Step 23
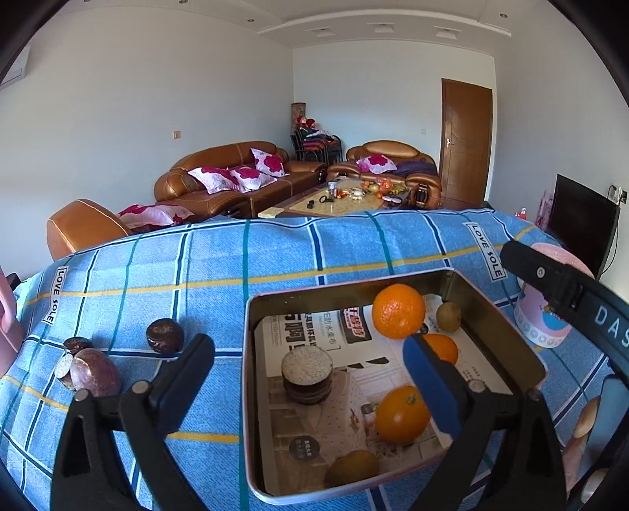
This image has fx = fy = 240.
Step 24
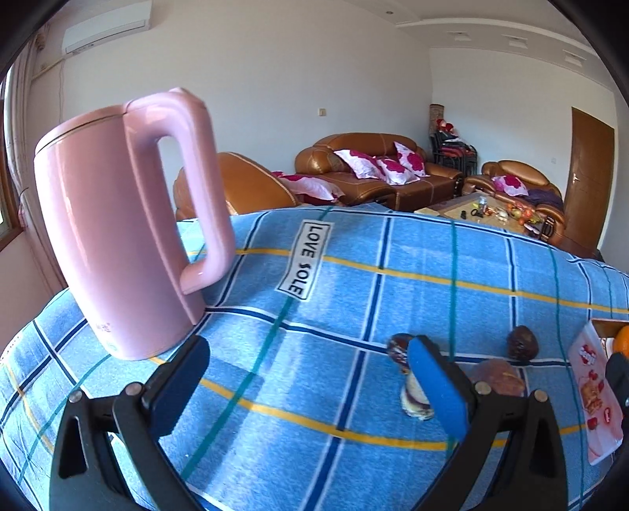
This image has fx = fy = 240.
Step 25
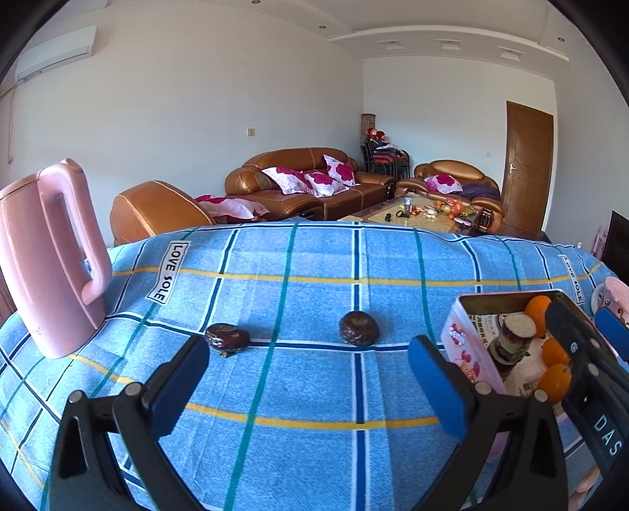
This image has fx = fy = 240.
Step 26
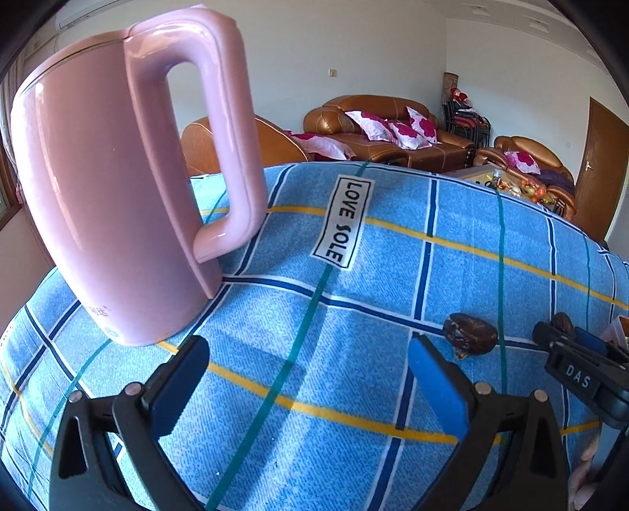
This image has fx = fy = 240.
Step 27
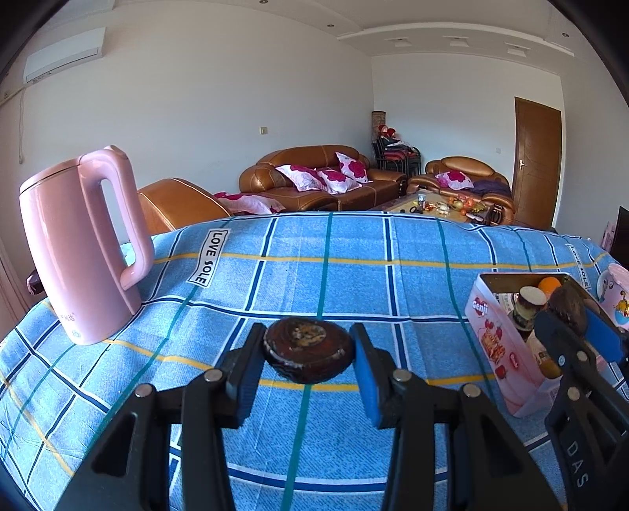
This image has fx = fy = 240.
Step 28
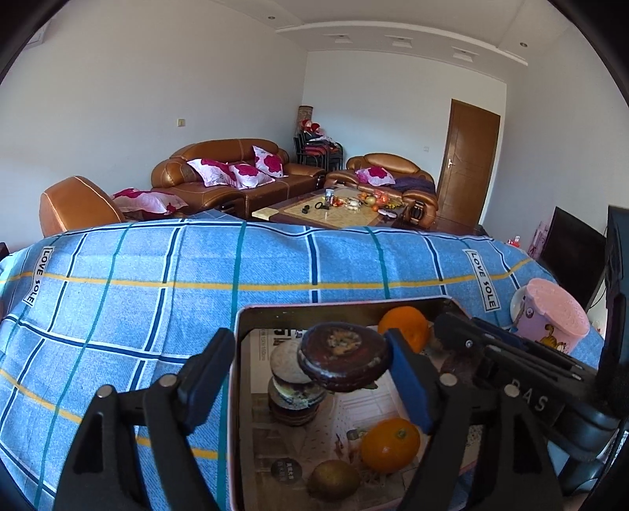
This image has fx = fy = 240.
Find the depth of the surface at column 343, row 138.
3692 mm
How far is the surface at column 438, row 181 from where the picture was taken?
3383 mm
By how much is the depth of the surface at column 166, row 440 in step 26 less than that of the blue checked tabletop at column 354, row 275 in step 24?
136 mm
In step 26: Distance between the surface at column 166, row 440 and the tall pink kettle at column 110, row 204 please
138 mm
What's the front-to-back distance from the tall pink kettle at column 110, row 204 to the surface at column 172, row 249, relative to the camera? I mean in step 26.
46 mm
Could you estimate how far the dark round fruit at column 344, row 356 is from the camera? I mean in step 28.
96 mm
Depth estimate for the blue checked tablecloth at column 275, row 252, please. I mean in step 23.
256 mm
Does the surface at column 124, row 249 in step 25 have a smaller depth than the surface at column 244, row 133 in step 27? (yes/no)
yes
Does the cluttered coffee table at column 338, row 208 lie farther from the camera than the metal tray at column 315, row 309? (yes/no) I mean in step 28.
yes
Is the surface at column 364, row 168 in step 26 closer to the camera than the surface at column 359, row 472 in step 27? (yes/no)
no
